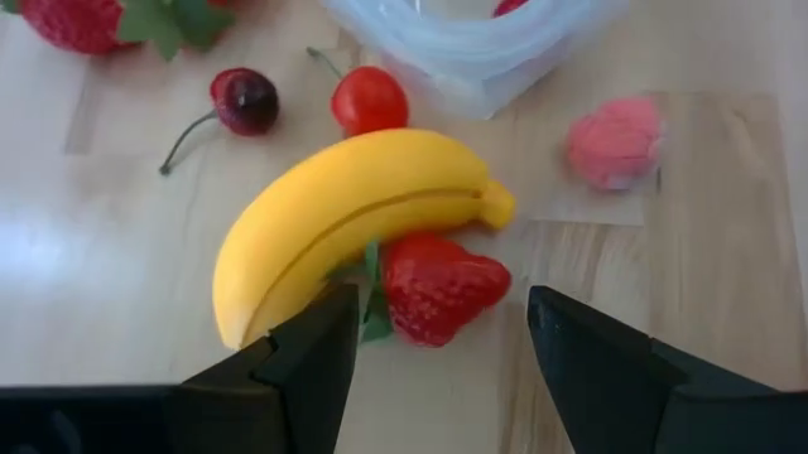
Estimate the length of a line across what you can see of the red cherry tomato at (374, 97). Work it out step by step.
Actual size: about 2.4 cm
Edges: (330, 105), (403, 93)
Size in pixels = sqrt((403 - 330)^2 + (105 - 93)^2) = 74 px
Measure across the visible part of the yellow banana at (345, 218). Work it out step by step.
Actual size: about 8.6 cm
Edges: (212, 281), (479, 157)
Size in pixels = sqrt((479 - 212)^2 + (281 - 157)^2) = 294 px
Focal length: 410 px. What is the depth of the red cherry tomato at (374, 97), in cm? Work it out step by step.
Distance from the camera = focal length * actual size / size in pixels = 410 * 2.4 / 74 = 13.3 cm
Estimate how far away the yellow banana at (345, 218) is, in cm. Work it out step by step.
Distance from the camera = focal length * actual size / size in pixels = 410 * 8.6 / 294 = 12.0 cm
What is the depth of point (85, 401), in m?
0.035
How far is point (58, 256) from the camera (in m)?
0.152
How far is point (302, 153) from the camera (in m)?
0.150
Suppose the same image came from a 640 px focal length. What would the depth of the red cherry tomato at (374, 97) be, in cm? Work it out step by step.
Distance from the camera = focal length * actual size / size in pixels = 640 * 2.4 / 74 = 20.8 cm
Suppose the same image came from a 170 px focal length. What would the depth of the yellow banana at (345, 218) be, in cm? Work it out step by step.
Distance from the camera = focal length * actual size / size in pixels = 170 * 8.6 / 294 = 5.0 cm
